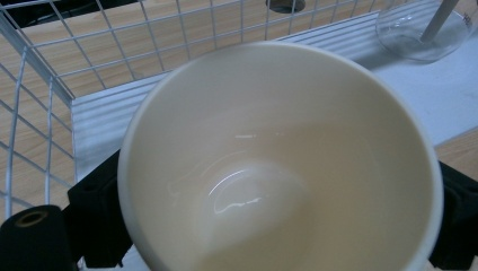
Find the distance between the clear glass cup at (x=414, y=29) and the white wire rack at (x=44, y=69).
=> 30.8 centimeters
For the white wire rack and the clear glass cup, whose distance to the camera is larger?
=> The clear glass cup
